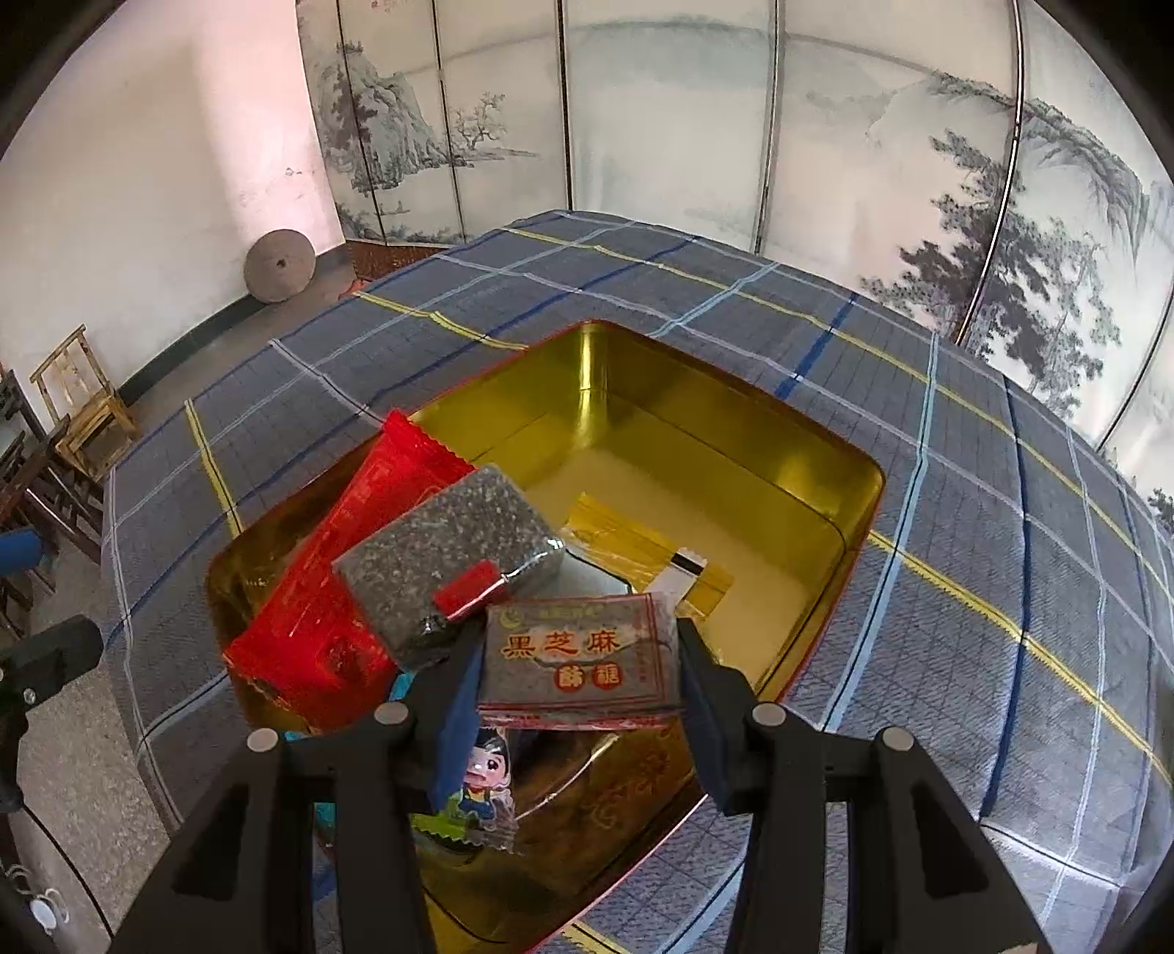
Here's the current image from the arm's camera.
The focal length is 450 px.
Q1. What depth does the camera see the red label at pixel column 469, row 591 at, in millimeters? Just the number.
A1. 112

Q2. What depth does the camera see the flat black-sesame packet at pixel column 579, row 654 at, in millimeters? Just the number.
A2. 102

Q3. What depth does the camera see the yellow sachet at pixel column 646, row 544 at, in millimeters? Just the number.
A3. 171

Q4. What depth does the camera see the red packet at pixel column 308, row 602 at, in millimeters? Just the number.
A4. 125

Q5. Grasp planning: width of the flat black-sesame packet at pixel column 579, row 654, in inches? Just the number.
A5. 1.8

